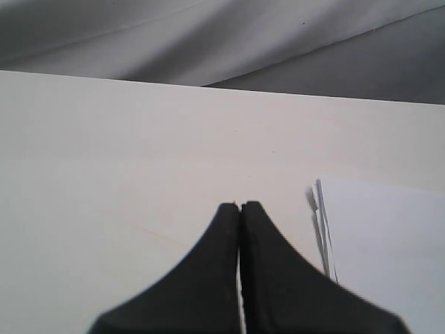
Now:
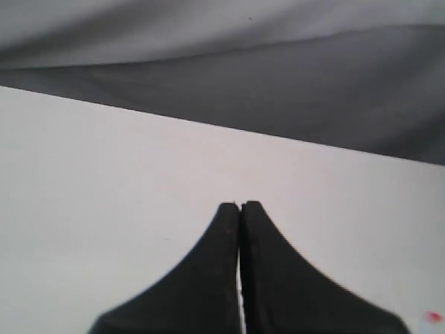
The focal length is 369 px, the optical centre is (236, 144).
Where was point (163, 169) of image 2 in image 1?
[253, 115]
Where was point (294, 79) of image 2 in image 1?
[355, 77]
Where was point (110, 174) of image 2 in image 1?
[212, 118]
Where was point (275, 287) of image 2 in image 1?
on the gripper
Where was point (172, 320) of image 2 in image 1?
on the gripper
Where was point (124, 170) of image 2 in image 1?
[222, 116]
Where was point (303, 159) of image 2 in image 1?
[378, 107]
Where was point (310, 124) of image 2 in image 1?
hidden
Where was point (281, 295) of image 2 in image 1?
on the gripper
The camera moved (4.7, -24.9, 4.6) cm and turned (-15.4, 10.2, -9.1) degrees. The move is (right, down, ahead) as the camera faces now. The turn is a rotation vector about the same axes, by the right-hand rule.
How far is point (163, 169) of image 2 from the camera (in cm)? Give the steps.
In image 1: (253, 115)
Lens distortion: small
Corrected for the turn = (253, 115) rotated by (15.4, -10.2, 9.1) degrees = (199, 8)
Disparity in y = 8 - 169 = -161 px
Pixels from centre = 8 - 144 = -136 px
Depth = (focal length * move down - pixels from centre * move ahead) / disparity = (369 * (-24.9) - (-136) * 4.6) / (-161) = (-9188.1 - (-625.6)) / (-161) = -8562.5 / (-161) = 53.2 cm
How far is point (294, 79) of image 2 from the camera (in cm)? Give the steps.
In image 1: (355, 77)
Lens distortion: small
Corrected for the turn = (355, 77) rotated by (15.4, -10.2, 9.1) degrees = (310, -12)
Disparity in y = -12 - 79 = -91 px
Pixels from centre = -12 - 144 = -156 px
Depth = (focal length * move down - pixels from centre * move ahead) / disparity = (369 * (-24.9) - (-156) * 4.6) / (-91) = (-9188.1 - (-717.6)) / (-91) = -8470.5 / (-91) = 93.1 cm
